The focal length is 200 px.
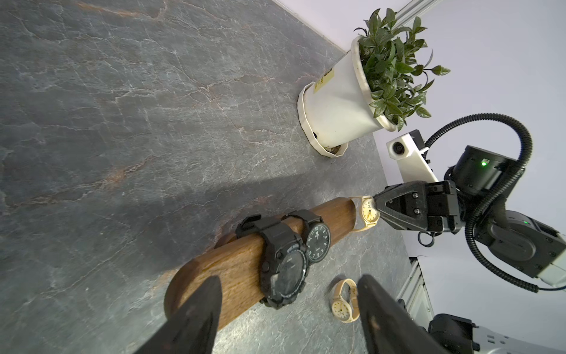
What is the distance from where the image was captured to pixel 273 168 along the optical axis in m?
0.324

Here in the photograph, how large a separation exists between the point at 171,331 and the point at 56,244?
0.164 metres

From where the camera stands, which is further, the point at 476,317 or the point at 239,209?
the point at 476,317

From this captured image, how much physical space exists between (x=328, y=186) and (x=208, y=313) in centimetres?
35.8

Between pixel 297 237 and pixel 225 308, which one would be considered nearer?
pixel 225 308

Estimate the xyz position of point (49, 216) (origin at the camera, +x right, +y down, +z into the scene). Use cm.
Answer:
(-18.0, 3.0, 15.2)

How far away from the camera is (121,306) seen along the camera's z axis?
0.544 feet

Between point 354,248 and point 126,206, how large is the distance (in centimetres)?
40.5

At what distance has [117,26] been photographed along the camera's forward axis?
217 mm

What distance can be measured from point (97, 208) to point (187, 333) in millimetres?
168

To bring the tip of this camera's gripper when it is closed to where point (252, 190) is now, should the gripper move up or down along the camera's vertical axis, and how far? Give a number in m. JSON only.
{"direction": "up", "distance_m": 0.030}

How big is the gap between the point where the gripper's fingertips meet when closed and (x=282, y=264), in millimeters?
71

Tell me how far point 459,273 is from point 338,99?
2.164 feet

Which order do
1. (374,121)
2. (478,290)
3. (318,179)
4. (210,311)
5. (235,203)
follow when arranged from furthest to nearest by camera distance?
(478,290)
(318,179)
(374,121)
(235,203)
(210,311)

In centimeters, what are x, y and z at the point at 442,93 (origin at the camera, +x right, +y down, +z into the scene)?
(47.2, -22.9, 59.8)

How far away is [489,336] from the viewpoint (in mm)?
331

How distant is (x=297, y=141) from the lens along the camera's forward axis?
1.261 feet

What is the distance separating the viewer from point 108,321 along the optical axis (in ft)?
0.521

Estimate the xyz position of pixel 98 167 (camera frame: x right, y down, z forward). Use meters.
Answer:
(-0.168, -0.006, 0.178)

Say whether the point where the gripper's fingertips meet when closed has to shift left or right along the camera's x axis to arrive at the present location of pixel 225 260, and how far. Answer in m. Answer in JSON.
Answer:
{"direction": "left", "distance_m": 0.044}

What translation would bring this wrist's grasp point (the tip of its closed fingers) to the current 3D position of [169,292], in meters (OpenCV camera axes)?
(-0.076, 0.021, 0.034)

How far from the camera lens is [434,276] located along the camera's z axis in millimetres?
655

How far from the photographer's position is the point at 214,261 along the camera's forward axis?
141 millimetres

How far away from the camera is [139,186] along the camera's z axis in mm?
195

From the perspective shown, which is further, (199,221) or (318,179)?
(318,179)

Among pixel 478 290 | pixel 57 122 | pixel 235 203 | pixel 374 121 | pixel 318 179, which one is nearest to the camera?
pixel 57 122

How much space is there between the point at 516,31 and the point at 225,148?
2.500 feet
